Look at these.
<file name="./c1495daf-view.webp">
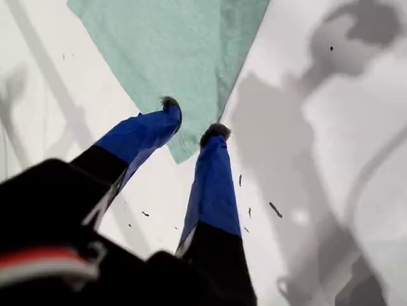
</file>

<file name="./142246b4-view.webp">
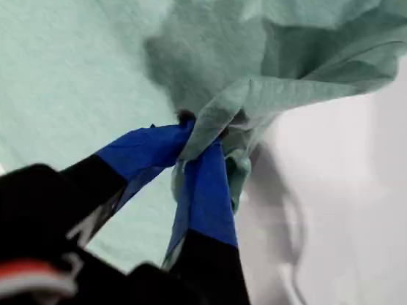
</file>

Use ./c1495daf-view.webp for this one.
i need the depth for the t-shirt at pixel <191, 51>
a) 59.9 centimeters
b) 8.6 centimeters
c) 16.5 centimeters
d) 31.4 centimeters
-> d) 31.4 centimeters
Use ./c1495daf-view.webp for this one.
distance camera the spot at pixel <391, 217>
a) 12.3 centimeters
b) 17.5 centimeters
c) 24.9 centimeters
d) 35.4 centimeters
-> c) 24.9 centimeters
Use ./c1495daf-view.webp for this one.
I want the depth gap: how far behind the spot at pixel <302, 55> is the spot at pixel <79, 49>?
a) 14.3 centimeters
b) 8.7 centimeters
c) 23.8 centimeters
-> a) 14.3 centimeters
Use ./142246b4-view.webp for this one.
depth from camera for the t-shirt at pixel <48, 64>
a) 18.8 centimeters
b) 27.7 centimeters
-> b) 27.7 centimeters
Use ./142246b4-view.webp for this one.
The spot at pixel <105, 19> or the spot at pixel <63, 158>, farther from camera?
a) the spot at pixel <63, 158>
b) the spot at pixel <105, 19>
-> a) the spot at pixel <63, 158>
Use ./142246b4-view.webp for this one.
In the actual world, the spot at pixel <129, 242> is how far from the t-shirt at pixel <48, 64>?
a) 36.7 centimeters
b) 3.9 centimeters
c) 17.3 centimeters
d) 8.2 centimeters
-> c) 17.3 centimeters
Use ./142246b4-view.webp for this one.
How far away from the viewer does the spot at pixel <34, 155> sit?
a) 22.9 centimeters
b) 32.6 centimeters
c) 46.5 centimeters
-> b) 32.6 centimeters
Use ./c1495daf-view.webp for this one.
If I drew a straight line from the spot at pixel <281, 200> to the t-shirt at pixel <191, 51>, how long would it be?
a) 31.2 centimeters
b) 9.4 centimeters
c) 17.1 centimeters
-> c) 17.1 centimeters
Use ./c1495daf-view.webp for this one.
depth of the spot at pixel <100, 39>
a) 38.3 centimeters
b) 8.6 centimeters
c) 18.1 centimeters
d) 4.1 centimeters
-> a) 38.3 centimeters
